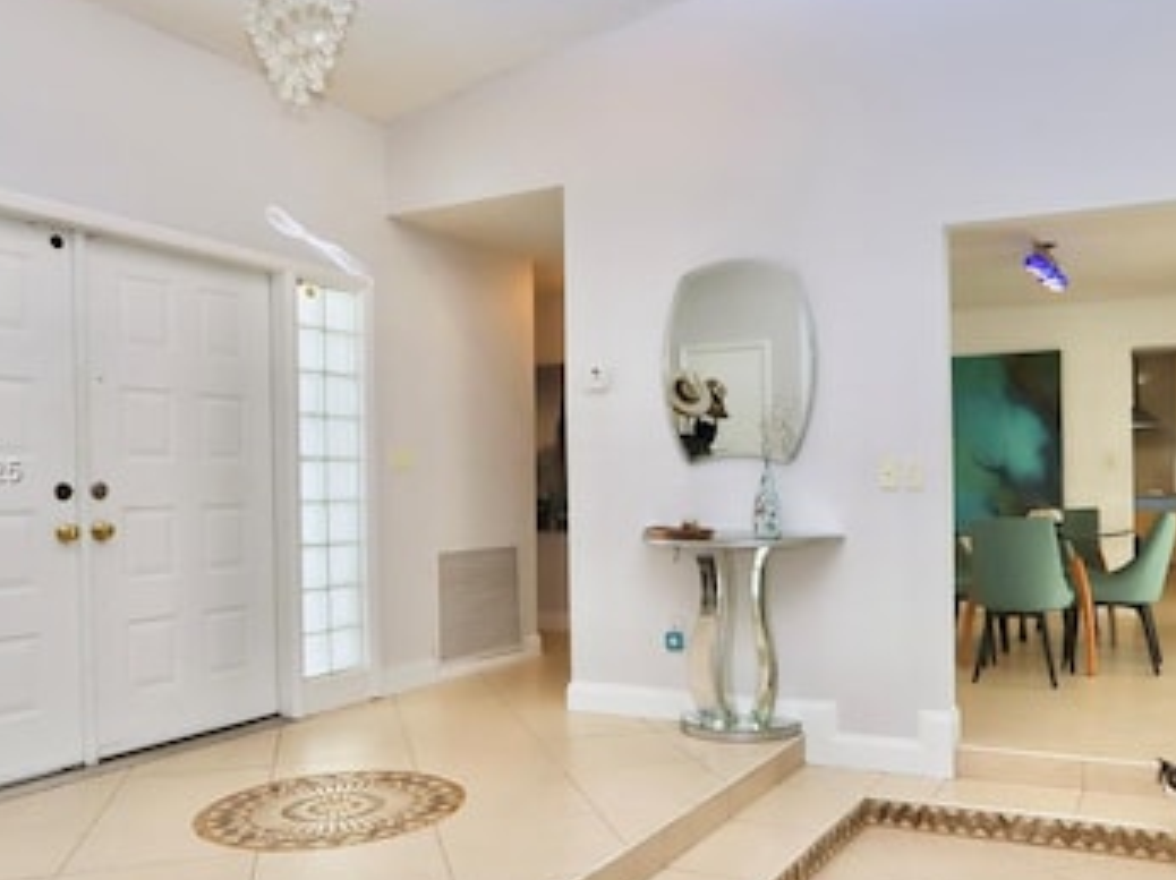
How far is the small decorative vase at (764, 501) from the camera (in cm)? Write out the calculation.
Opposite edges: (766, 461), (766, 540)
True size ~ 31.0 cm
Size in the image = 540 - 461 = 79 px
Focal length ~ 1030 px
Depth = focal length * true size / size in the image = 1030 * 31.0 / 79 = 404.2 cm
